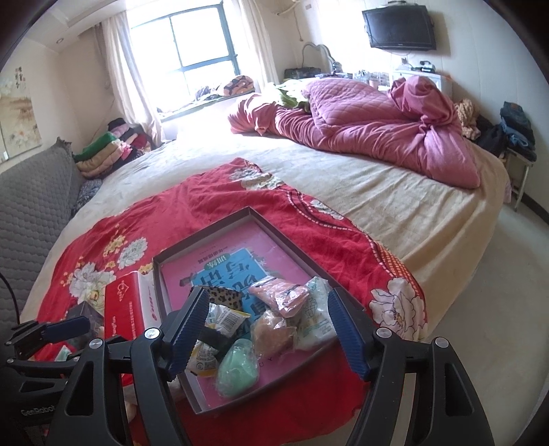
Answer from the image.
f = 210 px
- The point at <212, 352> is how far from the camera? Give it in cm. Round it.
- 20 cm
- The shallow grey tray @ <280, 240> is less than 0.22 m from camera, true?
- No
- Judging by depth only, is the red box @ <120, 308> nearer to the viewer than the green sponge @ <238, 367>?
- No
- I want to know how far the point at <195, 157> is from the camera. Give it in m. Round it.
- 0.93 m
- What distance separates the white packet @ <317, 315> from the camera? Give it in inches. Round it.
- 8 in
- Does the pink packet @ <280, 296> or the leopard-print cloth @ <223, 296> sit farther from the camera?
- The leopard-print cloth
